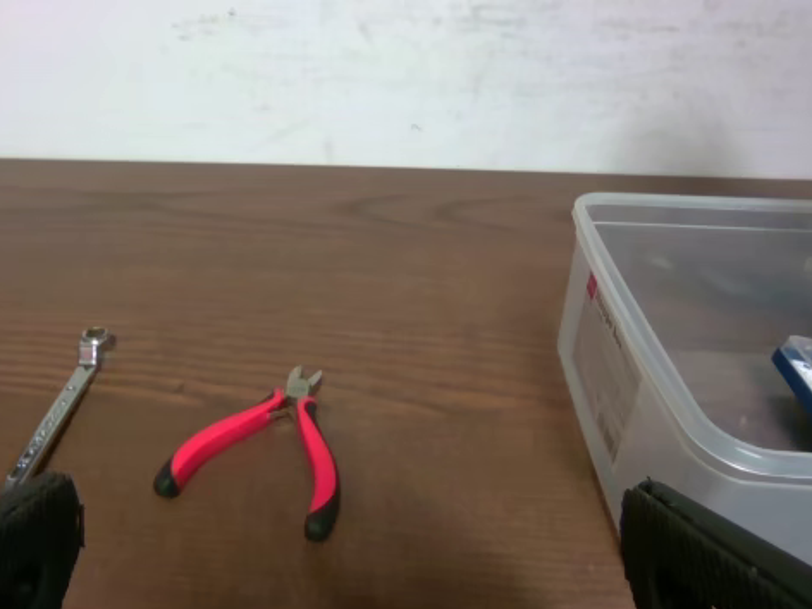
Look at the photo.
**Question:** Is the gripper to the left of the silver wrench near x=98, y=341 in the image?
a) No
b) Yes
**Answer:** a) No

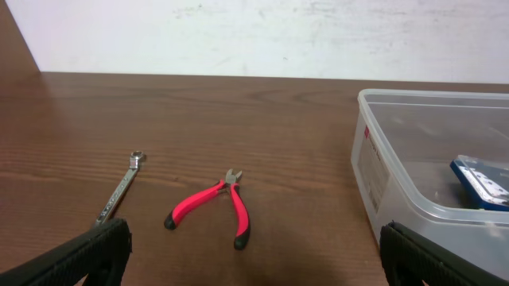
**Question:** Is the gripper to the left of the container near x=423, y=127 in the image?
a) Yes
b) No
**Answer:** a) Yes

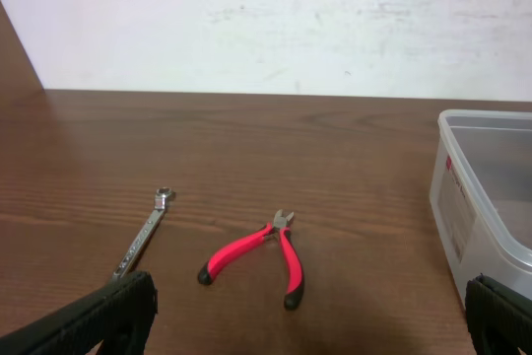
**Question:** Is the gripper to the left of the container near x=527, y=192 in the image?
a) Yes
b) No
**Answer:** a) Yes

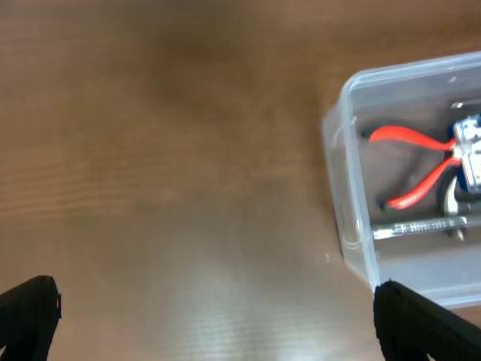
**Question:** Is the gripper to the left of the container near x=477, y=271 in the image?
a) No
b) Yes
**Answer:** b) Yes

